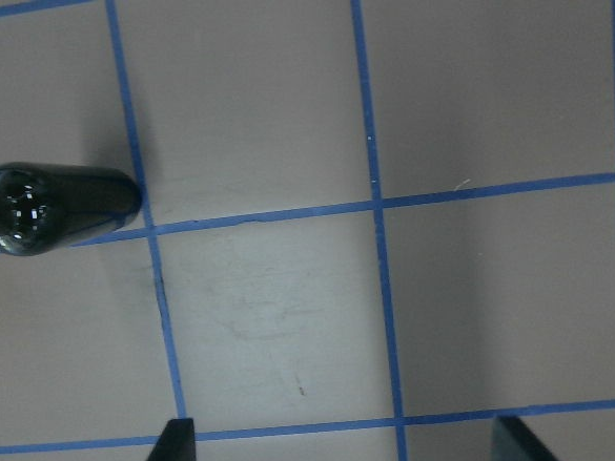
Q: In the gripper's frame, where vertically is the wine bottle compared with the gripper's line of pointing?
[1] down 6.9cm
[2] up 6.9cm
A: [2]
Q: Is the wine bottle beyond where the jaws end up after a 9cm advance along their pointing direction?
[1] No
[2] Yes
A: [2]
Q: L/R offset to the wine bottle from the tips?
[1] left 21.3cm
[2] right 21.3cm
A: [1]
